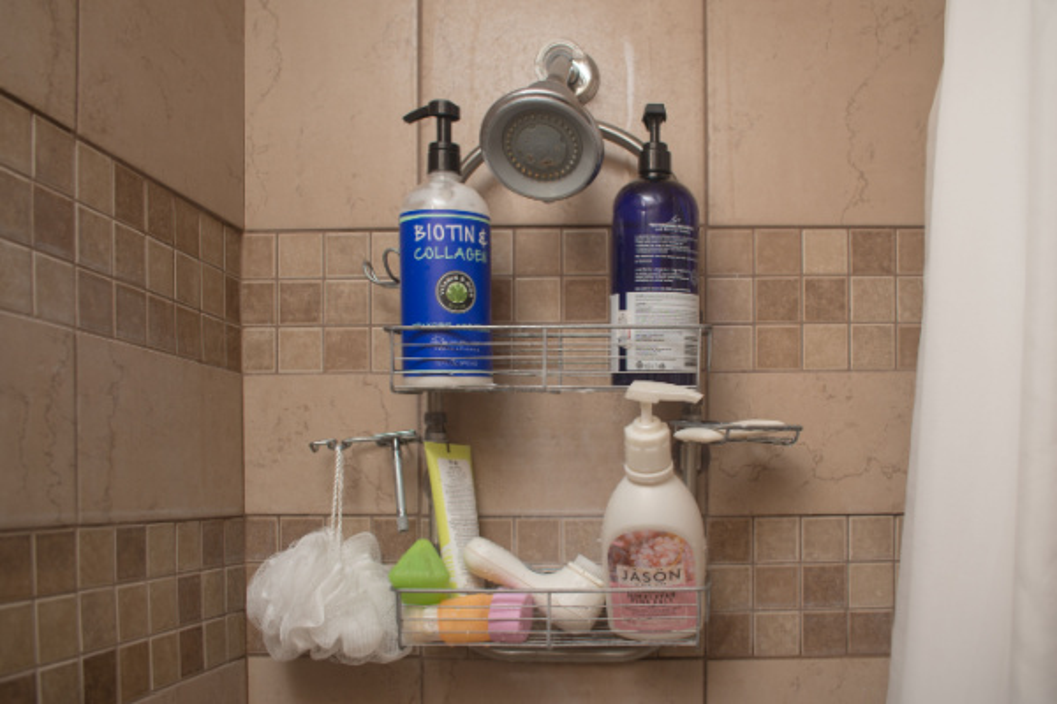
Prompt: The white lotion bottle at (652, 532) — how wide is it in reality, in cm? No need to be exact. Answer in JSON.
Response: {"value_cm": 9}

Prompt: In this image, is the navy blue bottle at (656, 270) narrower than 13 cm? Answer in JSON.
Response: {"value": true}

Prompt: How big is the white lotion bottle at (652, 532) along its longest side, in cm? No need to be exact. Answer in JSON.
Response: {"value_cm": 23}

